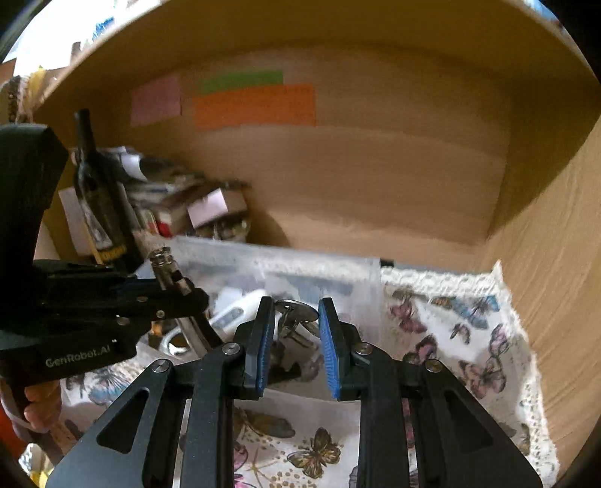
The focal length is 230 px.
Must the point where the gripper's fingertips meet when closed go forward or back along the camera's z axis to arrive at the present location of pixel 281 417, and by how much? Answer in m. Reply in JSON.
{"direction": "forward", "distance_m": 0.034}

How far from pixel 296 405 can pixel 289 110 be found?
14.32 inches

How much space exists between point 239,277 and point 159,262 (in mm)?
201

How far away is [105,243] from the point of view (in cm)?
26.9

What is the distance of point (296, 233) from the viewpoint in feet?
1.325

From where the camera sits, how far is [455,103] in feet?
0.721

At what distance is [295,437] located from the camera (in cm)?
14.7

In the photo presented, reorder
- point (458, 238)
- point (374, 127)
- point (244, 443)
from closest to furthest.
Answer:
1. point (244, 443)
2. point (374, 127)
3. point (458, 238)

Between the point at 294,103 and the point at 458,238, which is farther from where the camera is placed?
the point at 458,238

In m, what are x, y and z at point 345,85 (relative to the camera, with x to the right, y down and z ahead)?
(0.071, -0.226, 0.257)

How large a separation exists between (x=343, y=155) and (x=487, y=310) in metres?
0.314

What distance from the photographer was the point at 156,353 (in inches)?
5.58

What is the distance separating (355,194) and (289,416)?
0.308 metres

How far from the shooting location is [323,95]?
0.272 m

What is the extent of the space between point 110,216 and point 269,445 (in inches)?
13.90

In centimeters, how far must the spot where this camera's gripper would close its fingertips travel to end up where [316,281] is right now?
18.8

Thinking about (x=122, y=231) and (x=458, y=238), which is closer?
(x=122, y=231)

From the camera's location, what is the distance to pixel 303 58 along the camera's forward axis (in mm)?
245

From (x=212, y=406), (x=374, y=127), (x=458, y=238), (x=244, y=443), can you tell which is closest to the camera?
(x=212, y=406)

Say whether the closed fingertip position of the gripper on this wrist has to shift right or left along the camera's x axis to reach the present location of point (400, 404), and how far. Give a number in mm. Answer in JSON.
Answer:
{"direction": "right", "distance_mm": 29}

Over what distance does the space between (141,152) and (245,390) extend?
0.508 meters

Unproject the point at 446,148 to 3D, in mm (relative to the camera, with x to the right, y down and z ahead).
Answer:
(222, -146, 263)

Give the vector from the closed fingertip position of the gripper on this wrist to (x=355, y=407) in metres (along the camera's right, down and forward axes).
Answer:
(0.054, 0.107, 0.040)

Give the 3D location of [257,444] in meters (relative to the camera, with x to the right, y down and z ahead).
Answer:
(-0.031, 0.164, 0.140)

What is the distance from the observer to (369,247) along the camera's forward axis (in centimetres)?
38.3

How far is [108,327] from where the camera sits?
0.242 feet

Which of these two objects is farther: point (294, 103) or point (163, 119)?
point (163, 119)
